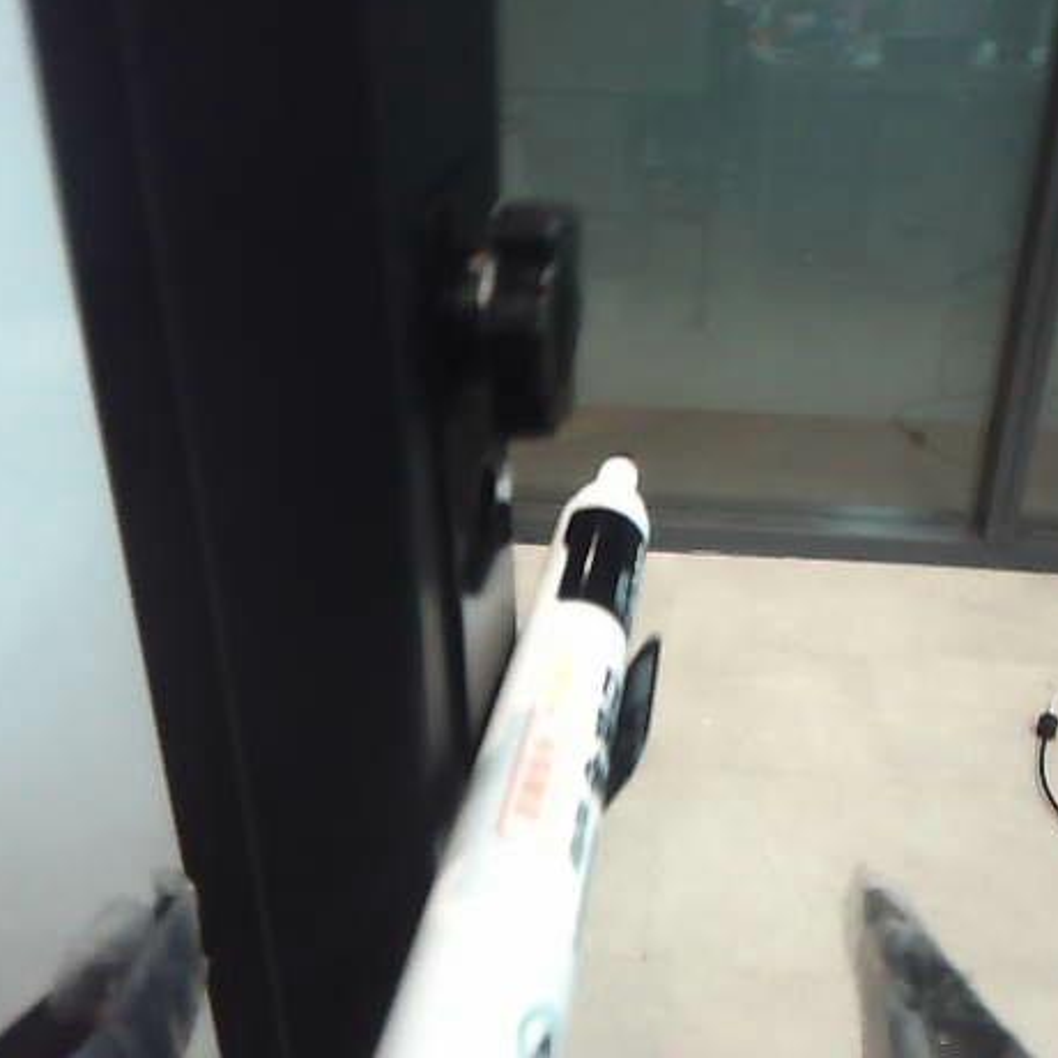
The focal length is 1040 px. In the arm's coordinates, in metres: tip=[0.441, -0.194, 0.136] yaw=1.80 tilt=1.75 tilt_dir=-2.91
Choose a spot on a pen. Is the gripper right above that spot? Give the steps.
Pen: at (543, 808)
Spot straight below the gripper: (524, 966)
Gap right in the picture ≈ 0.000 m
Gap up in the picture ≈ 0.018 m
Picture right, in the arm's axes = (cos(yaw), sin(yaw)) = (cos(1.80), sin(1.80)) = (-0.227, 0.974)
Picture up, in the arm's axes = (-sin(yaw), cos(yaw)) = (-0.974, -0.227)
Move = gap right × picture right + gap up × picture up = 0.000 × (-0.227, 0.974) + 0.018 × (-0.974, -0.227) = (-0.018, -0.004) m
Target = tip + move = (0.441, -0.194) + (-0.018, -0.004) = (0.423, -0.198) m
Length of the move = √((-0.018)² + (-0.004)²) = 0.018 m
Lined up (within 0.02 m)? 0.018 < 0.02, so yes
